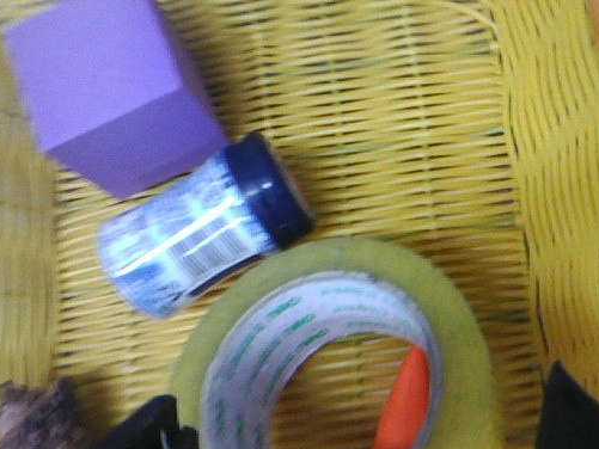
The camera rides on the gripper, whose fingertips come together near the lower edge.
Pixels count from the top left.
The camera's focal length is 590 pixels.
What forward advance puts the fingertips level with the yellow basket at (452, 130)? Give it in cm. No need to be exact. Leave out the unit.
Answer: 18
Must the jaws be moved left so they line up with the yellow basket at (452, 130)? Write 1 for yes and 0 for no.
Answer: 0
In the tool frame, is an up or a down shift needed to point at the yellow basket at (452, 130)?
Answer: up
